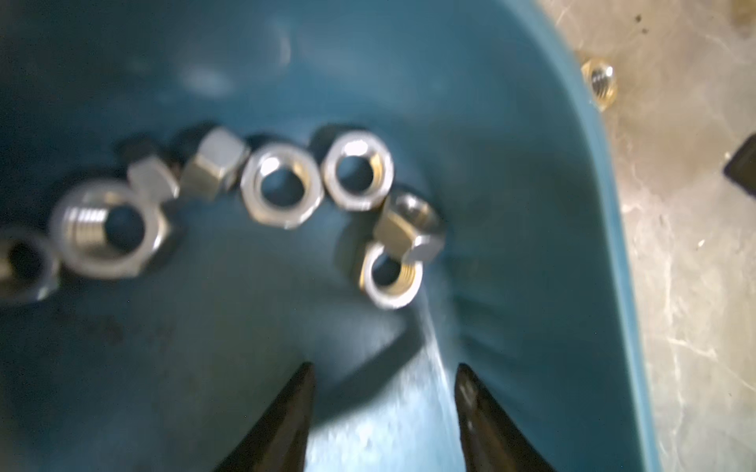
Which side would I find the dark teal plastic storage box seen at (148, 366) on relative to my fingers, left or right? Left
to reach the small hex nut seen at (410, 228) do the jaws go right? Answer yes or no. Yes
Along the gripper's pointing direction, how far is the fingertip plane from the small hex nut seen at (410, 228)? Roughly 14 mm
